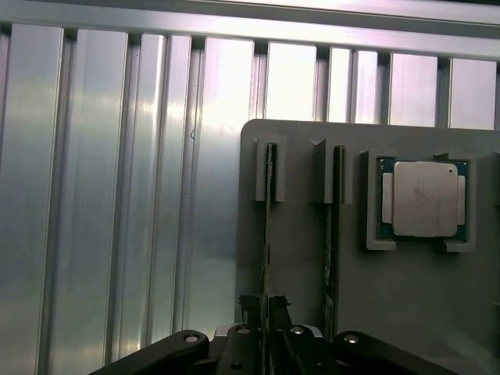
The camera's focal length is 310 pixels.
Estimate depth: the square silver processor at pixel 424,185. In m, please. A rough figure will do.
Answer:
Roughly 0.17 metres.
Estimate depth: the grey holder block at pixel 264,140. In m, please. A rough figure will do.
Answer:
Roughly 0.17 metres.
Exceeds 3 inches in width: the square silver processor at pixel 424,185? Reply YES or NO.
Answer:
NO.
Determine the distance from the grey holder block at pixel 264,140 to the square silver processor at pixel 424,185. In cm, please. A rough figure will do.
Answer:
Roughly 9 centimetres.
